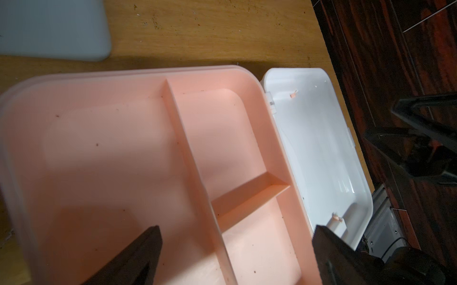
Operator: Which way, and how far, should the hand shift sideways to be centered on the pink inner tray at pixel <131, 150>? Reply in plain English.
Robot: 8.2 centimetres to the left or so.
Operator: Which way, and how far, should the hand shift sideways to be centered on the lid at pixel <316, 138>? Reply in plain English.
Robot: 12.0 centimetres to the right or so.
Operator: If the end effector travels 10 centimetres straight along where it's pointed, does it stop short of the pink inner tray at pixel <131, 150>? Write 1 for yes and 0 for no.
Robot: 0
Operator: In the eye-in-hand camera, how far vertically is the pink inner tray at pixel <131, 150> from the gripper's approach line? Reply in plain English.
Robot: Should be 2.6 centimetres up.
